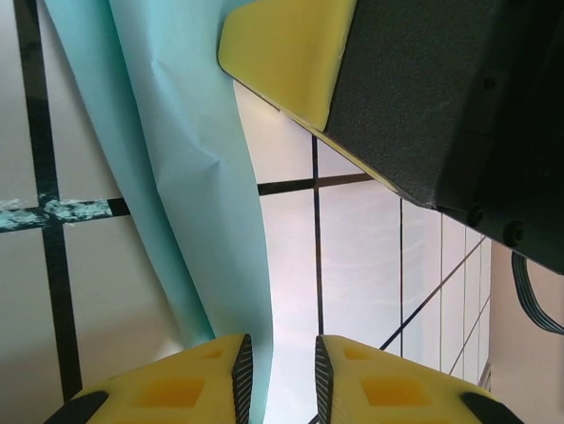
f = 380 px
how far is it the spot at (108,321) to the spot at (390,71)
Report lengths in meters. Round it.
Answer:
The distance is about 0.08 meters.
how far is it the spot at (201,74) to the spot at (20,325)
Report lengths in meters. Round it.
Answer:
The distance is about 0.07 meters.
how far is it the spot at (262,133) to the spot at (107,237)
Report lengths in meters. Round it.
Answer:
The distance is about 0.06 meters.
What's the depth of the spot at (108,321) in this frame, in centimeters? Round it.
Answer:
I'd estimate 8 centimeters.
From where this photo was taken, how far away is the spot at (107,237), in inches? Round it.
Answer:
Its depth is about 3 inches.
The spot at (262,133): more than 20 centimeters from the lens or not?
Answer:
no
